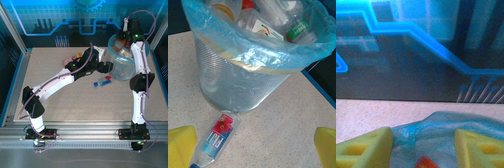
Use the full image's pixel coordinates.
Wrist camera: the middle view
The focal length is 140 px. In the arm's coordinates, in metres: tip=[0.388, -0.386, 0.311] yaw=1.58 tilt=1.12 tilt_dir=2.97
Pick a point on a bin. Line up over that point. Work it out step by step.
Bin: at (235, 87)
Where the gripper would land: (212, 164)
Offset right in the picture ≈ 0.007 m
Offset up in the picture ≈ 0.119 m
Picture right, in the arm's axes = (cos(yaw), sin(yaw)) = (cos(1.58), sin(1.58)) = (-0.009, 1.000)
Picture up, in the arm's axes = (-sin(yaw), cos(yaw)) = (-1.000, -0.009)
Move = offset right · picture right + offset up · picture up = 0.007 · (-0.009, 1.000) + 0.119 · (-1.000, -0.009) = (-0.119, 0.006) m
Target = tip + move = (0.388, -0.386) + (-0.119, 0.006) = (0.269, -0.380) m
Length of the move = √((-0.119)² + 0.006²) = 0.119 m
Lined up to begin with (within 0.02 m)? 0.119 ≥ 0.02, so no
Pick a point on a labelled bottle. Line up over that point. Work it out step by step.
Labelled bottle: at (218, 138)
Where the gripper would land: (212, 164)
Offset right in the picture ≈ 0.000 m
Offset up in the picture ≈ 0.049 m
Picture right, in the arm's axes = (cos(yaw), sin(yaw)) = (cos(1.58), sin(1.58)) = (-0.009, 1.000)
Picture up, in the arm's axes = (-sin(yaw), cos(yaw)) = (-1.000, -0.009)
Move = offset right · picture right + offset up · picture up = 0.000 · (-0.009, 1.000) + 0.049 · (-1.000, -0.009) = (-0.049, 0.000) m
Target = tip + move = (0.388, -0.386) + (-0.049, 0.000) = (0.339, -0.386) m
Length of the move = √((-0.049)² + 0.000²) = 0.049 m
Lined up to begin with (within 0.02 m)? 0.049 ≥ 0.02, so no
